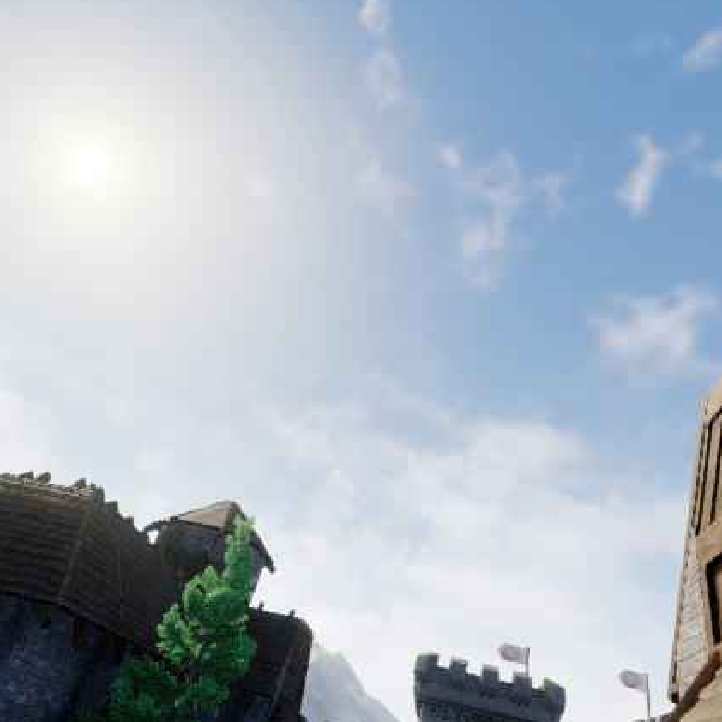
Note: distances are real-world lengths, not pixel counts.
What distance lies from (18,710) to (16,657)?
1371 mm

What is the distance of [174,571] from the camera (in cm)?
2234

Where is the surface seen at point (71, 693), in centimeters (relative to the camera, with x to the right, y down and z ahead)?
(-733, 853, 1511)

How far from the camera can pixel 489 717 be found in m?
42.4

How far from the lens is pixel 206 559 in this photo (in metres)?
26.5

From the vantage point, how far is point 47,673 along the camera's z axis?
46.2 feet

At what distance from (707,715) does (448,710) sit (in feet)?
148

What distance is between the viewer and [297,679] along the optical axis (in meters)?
26.5

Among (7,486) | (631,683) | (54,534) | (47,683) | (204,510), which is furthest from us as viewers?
(631,683)

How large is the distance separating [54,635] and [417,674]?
124ft

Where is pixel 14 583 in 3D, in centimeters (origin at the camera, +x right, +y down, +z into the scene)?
(-791, 514, 1365)

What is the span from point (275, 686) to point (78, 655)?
10.0 meters

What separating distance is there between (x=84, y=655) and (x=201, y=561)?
11067mm

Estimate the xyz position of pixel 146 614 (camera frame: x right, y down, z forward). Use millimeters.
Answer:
(-6612, 7963, 18209)

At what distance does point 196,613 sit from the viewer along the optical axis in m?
16.1

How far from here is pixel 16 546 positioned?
14810mm

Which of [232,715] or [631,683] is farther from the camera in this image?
[631,683]

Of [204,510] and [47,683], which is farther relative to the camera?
[204,510]

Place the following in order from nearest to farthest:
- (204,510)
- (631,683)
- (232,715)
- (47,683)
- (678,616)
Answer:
1. (678,616)
2. (47,683)
3. (232,715)
4. (204,510)
5. (631,683)

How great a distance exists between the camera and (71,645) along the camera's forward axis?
14762 mm

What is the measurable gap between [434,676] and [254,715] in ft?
88.4

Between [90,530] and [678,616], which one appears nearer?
[678,616]

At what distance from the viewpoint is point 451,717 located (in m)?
42.9
